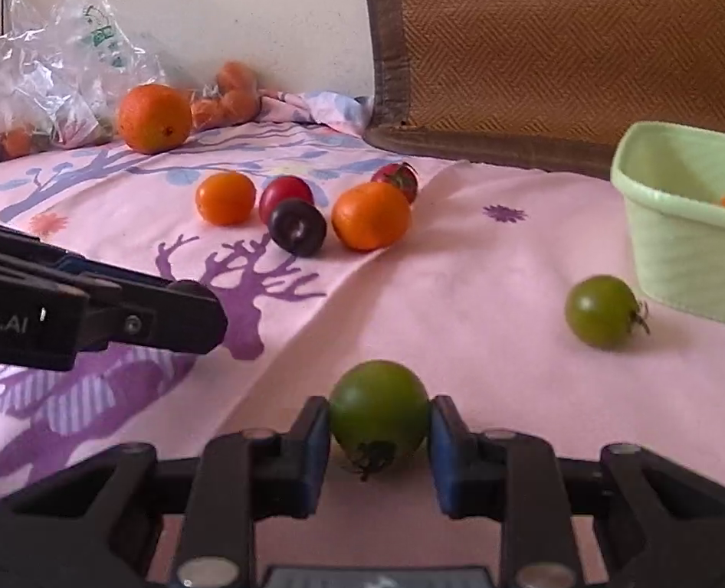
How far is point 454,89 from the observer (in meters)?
0.50

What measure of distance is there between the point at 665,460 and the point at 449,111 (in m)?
0.46

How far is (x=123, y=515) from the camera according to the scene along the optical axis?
7.1 cm

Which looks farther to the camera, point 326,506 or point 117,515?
point 326,506

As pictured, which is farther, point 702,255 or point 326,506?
point 702,255

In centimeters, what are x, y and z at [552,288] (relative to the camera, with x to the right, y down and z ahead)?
(8.3, -0.2, 24.2)

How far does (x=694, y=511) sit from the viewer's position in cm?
6.8

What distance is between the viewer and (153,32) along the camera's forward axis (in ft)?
2.02

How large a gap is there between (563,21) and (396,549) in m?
0.44

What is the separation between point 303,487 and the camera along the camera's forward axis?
0.319ft

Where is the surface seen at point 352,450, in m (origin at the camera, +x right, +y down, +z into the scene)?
(-0.003, 0.038, 0.137)

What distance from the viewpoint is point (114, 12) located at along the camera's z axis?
0.52 metres

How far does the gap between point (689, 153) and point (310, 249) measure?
24.6 centimetres

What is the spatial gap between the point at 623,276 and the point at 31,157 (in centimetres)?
53.3

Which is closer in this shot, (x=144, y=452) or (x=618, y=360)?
(x=144, y=452)

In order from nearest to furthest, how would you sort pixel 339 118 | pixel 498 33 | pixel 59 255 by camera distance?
pixel 59 255 → pixel 498 33 → pixel 339 118

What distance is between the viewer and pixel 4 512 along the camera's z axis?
0.06 meters

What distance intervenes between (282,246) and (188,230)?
0.07m

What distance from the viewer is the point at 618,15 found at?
396 millimetres

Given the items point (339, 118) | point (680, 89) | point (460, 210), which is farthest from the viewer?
point (339, 118)

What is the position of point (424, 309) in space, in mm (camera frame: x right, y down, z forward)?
(26, 6, 234)

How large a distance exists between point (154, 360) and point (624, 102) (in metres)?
0.42

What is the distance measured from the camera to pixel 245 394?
19.0cm
